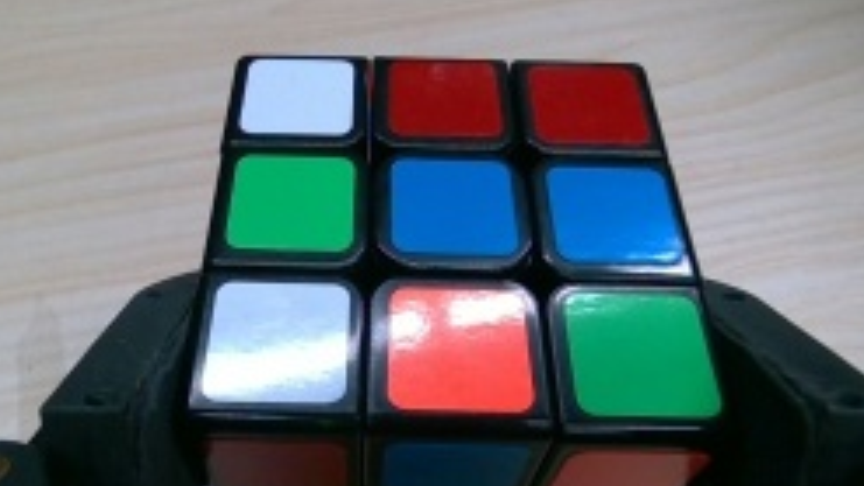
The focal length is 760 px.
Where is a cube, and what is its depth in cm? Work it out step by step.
Position in the image: (445, 326)
Endpoints: (194, 318), (708, 318)
Apparent span = 708 - 194 = 514 px
Actual span: about 5.3 cm
Depth = focal length * actual span / apparent span = 760 * 5.3 / 514 = 7.8 cm
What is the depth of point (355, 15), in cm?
25.1
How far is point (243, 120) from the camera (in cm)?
9.1
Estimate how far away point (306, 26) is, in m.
0.25
